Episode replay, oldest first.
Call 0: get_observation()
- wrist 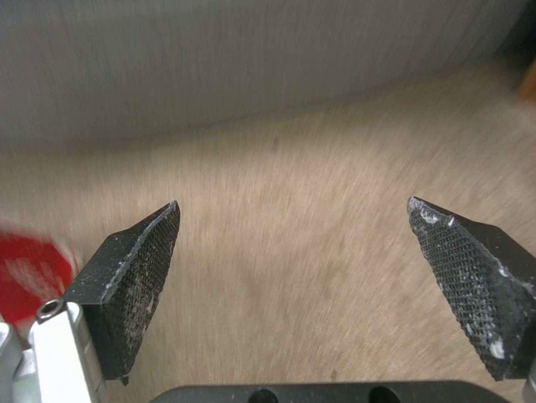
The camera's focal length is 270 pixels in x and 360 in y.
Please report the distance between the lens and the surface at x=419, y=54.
In this image, the depth of the surface at x=419, y=54 is roughly 19.6 inches.
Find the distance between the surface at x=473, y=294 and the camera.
From the lens, the surface at x=473, y=294 is about 3.4 inches away.
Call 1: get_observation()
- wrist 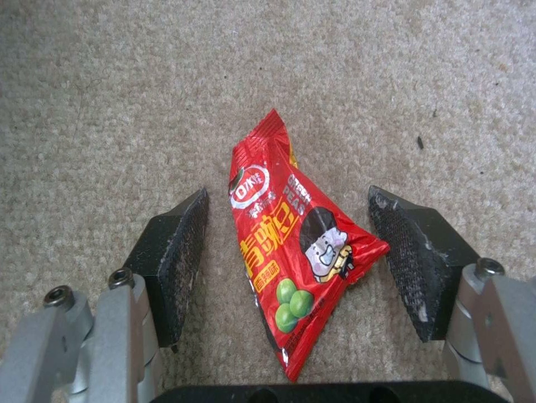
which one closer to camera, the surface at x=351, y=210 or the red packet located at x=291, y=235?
From the camera's viewpoint, the closer of the surface at x=351, y=210 and the red packet located at x=291, y=235 is the red packet located at x=291, y=235.
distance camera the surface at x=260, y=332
The z-distance from the camera to the surface at x=260, y=332 is 5.2 inches.
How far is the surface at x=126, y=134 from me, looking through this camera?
The scene depth at the surface at x=126, y=134 is 6.0 inches.
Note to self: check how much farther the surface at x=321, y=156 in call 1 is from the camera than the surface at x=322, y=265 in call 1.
Behind the surface at x=322, y=265 in call 1, at a greater camera distance, sits the surface at x=321, y=156 in call 1, by 1.5 inches.
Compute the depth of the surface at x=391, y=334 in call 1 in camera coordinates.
The scene depth at the surface at x=391, y=334 in call 1 is 5.2 inches.
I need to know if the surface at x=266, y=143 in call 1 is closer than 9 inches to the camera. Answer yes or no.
Yes
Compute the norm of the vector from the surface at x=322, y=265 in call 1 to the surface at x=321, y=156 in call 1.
The surface at x=322, y=265 in call 1 and the surface at x=321, y=156 in call 1 are 2.2 inches apart.
